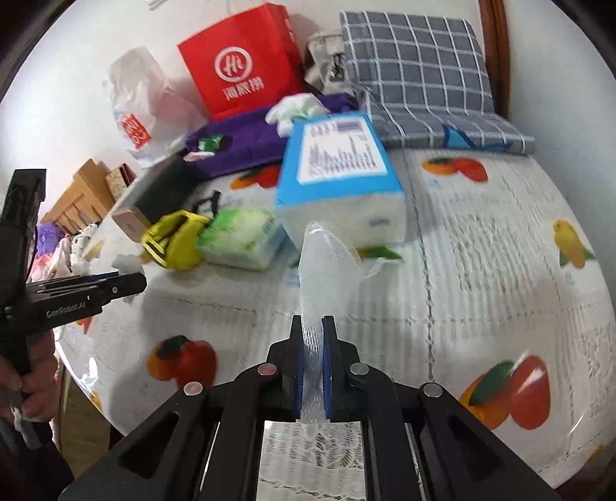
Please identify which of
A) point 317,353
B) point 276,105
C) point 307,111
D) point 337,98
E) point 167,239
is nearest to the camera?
point 317,353

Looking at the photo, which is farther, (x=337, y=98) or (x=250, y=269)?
(x=337, y=98)

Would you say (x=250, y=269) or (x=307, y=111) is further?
(x=307, y=111)

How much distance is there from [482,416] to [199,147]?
0.565 m

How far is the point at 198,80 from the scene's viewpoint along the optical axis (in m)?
0.373

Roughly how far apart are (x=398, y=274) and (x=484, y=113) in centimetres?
38.8

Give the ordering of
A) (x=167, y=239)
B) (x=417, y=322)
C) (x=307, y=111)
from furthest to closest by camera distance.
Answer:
(x=307, y=111), (x=167, y=239), (x=417, y=322)

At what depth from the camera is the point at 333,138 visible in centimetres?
19.4

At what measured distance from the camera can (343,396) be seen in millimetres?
70

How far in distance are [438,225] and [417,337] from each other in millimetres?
101

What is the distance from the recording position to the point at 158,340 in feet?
0.579

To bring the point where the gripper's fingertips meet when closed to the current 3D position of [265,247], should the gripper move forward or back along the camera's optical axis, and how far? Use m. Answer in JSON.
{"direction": "forward", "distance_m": 0.056}

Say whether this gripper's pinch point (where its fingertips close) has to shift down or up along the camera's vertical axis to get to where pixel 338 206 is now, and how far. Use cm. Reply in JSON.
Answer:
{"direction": "up", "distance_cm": 7.3}

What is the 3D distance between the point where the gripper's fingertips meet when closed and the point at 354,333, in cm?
3.3

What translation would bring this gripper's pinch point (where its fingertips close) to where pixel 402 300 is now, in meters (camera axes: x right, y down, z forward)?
(0.060, -0.011, 0.024)

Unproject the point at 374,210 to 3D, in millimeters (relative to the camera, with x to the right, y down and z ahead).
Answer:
(41, -35, 153)

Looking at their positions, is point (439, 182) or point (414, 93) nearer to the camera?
point (439, 182)

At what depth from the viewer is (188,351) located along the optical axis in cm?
16.5

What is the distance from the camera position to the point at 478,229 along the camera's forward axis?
0.555 feet

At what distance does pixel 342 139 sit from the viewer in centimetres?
18.9

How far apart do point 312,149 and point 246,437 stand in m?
0.201

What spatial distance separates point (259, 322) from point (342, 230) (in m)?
0.091

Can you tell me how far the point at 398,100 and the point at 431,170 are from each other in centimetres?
18.6

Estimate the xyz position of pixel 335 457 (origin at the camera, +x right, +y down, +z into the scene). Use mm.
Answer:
(13, 114, 103)

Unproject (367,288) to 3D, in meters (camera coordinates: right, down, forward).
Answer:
(0.039, 0.019, 0.164)

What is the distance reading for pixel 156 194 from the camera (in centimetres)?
25.8

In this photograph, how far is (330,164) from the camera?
0.167 metres
